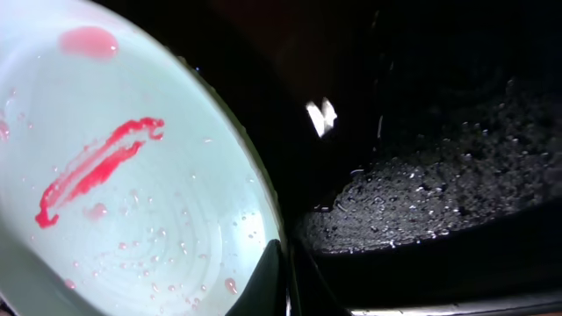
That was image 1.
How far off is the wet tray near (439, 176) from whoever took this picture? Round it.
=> Approx. 0.08 metres.
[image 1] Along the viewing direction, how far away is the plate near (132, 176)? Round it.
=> Approx. 0.12 metres.
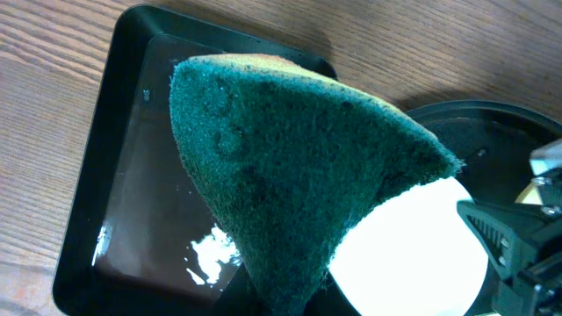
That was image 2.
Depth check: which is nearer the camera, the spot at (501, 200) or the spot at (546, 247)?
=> The spot at (546, 247).
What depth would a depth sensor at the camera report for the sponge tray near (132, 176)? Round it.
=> Approx. 0.27 metres.
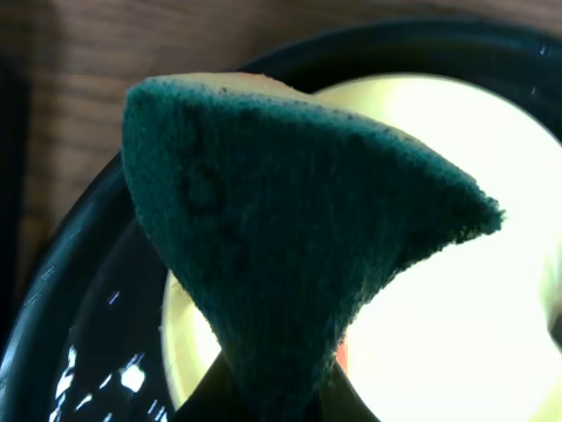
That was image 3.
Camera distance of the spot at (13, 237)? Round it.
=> Approx. 0.15 metres.
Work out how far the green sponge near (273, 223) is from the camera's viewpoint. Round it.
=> Approx. 0.06 metres.
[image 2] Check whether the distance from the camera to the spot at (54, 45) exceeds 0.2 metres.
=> Yes.
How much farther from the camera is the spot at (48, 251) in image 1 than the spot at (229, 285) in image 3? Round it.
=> 0.10 metres.
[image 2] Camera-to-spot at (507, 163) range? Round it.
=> Approx. 0.29 metres.
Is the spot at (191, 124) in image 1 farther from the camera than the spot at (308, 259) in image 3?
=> Yes.
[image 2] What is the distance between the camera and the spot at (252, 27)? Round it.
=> Approx. 0.27 metres.
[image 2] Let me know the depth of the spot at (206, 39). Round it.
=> Approx. 0.26 metres.
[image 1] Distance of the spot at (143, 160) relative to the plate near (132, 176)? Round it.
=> Approx. 0.01 metres.
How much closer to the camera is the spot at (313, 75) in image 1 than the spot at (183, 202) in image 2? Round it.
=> 0.20 metres.
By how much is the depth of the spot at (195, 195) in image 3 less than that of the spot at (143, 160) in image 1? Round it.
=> 0.05 metres.
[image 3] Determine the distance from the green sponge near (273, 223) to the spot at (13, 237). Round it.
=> Approx. 0.14 metres.
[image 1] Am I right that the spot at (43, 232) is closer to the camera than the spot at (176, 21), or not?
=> No.
